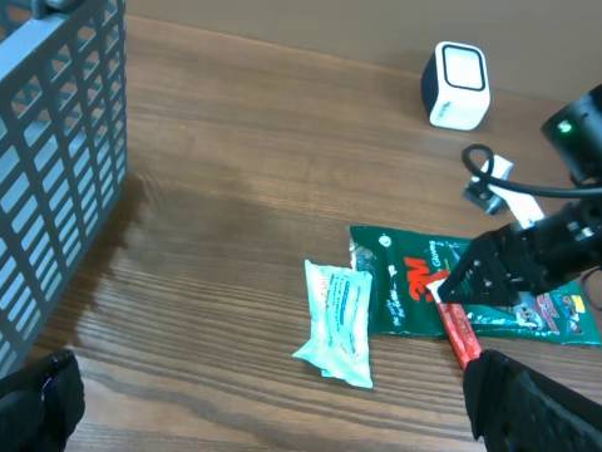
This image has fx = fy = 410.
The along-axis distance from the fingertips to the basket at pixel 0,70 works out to 152 mm.
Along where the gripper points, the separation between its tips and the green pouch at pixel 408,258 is 351 mm.
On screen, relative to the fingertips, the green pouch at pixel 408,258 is higher.
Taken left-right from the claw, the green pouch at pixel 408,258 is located 154 mm to the right.
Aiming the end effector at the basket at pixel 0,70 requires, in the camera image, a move up.
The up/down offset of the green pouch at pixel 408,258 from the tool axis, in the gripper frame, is 176 mm down.
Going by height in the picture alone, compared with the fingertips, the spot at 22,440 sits lower.
